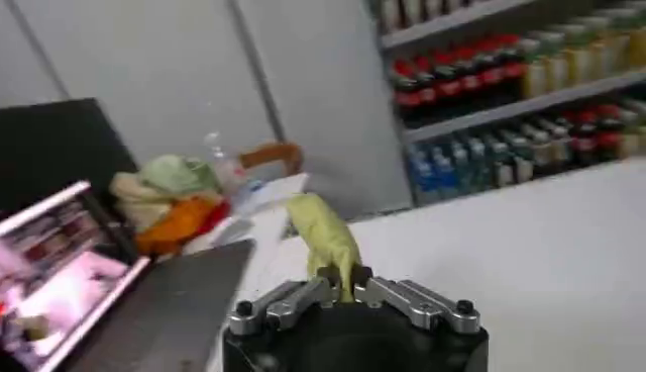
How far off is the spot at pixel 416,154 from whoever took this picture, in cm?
Estimated at 147.7cm.
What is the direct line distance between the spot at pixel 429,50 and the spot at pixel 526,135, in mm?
The distance is about 538mm.
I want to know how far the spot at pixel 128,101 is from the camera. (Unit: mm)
Roughly 1999mm.
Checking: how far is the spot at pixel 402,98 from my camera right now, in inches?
Approximately 50.4in.
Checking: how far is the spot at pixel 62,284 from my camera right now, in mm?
Around 556mm.
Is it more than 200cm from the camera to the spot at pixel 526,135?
no
